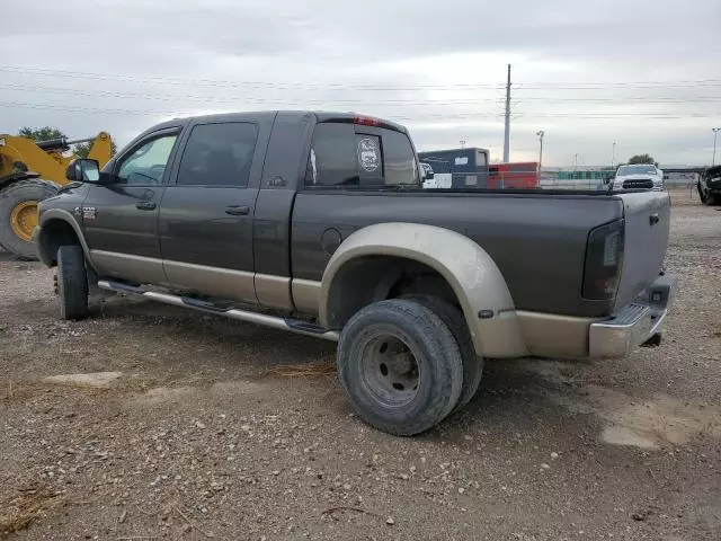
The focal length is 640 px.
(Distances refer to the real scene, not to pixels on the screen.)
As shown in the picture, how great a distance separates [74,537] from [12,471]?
739 millimetres

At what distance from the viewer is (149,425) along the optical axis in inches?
149

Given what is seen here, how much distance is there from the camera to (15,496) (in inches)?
118

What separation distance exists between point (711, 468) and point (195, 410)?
2941mm

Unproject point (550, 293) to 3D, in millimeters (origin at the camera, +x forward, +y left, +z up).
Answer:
(3188, -943, -115)

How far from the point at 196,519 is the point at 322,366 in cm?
208

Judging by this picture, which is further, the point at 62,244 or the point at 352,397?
the point at 62,244

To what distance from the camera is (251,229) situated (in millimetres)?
4395

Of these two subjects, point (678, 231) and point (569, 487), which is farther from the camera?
point (678, 231)

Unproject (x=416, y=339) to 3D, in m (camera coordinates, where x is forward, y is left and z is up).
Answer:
(3.47, -0.30, -0.37)

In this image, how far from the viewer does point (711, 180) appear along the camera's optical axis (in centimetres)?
2198

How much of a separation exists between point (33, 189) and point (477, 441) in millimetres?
9526

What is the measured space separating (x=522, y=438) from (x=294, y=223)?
1.92 meters

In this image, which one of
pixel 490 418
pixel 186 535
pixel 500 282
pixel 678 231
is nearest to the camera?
pixel 186 535

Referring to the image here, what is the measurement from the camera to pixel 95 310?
671 cm

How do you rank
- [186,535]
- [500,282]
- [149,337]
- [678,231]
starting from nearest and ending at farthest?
[186,535] → [500,282] → [149,337] → [678,231]

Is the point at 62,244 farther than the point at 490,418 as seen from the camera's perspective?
Yes

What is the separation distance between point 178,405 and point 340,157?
2.06 m

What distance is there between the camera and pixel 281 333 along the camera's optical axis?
584cm

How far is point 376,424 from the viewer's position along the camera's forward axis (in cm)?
370

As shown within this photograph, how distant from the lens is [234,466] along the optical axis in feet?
10.9

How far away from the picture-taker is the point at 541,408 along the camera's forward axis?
411 cm

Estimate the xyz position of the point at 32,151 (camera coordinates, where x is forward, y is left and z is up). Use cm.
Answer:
(1151, 589, 213)
